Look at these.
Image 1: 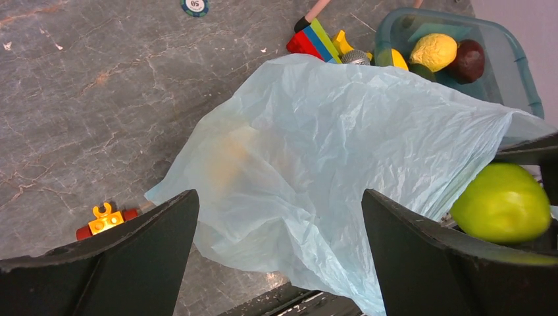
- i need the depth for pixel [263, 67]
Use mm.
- 341 millimetres
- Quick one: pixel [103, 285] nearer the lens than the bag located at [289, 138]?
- yes
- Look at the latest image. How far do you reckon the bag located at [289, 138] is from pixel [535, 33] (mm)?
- 713 millimetres
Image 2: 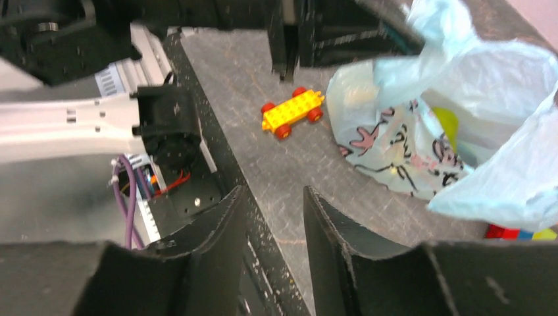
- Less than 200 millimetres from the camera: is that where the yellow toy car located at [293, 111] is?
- no
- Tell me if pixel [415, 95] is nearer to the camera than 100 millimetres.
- no
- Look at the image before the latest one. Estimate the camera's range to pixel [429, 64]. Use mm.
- 529 millimetres
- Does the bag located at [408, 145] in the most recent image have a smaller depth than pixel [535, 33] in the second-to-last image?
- yes
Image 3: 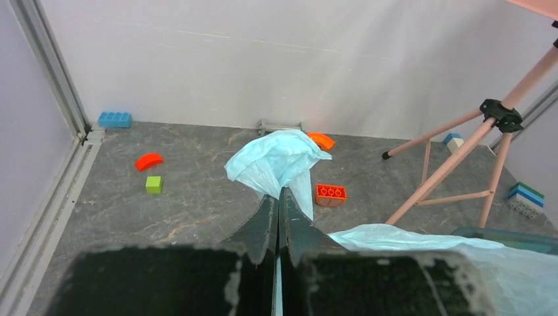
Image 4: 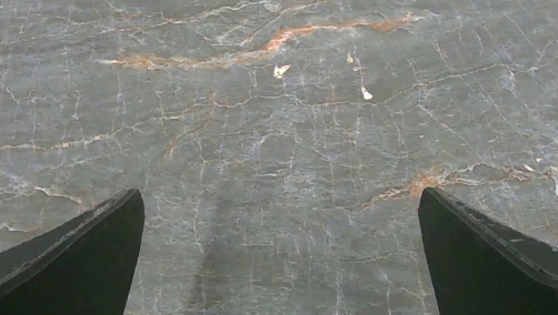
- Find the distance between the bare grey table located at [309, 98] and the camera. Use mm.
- 249 millimetres
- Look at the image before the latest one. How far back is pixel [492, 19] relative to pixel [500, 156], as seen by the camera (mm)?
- 101 millimetres
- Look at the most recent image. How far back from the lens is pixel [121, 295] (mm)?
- 131 millimetres
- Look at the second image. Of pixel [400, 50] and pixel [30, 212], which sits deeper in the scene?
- pixel [30, 212]
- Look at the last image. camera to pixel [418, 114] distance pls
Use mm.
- 241 millimetres
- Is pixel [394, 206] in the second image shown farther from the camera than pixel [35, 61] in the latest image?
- yes
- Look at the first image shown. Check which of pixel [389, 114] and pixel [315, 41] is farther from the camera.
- pixel [315, 41]
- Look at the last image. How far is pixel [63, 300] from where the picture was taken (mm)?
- 97 millimetres
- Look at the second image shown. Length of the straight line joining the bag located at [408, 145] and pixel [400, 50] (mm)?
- 200 millimetres
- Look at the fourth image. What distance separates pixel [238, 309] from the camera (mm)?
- 203 millimetres
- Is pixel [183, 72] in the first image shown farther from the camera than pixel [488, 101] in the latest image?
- yes
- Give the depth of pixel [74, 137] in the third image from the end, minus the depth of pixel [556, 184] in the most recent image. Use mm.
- 77 millimetres
